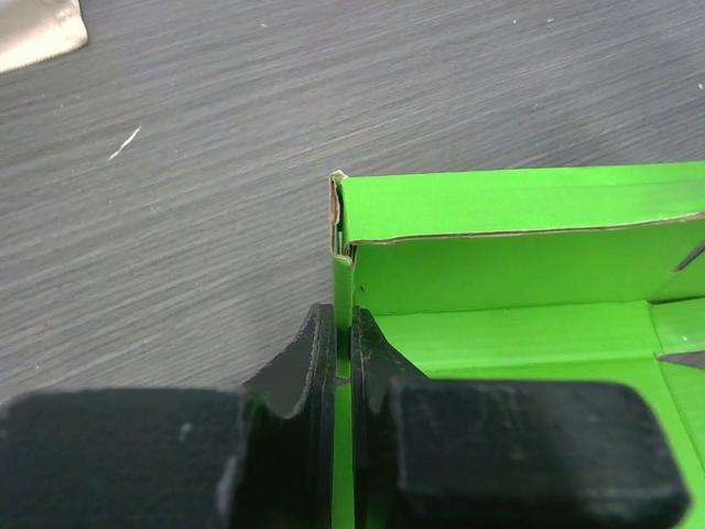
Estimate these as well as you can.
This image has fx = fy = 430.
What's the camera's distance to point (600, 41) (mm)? 251 mm
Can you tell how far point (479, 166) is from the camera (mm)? 210 mm
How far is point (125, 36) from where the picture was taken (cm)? 26.0 cm
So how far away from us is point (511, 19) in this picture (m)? 0.262 m
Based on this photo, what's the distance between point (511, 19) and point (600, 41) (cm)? 5.3 cm
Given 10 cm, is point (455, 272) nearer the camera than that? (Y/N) N
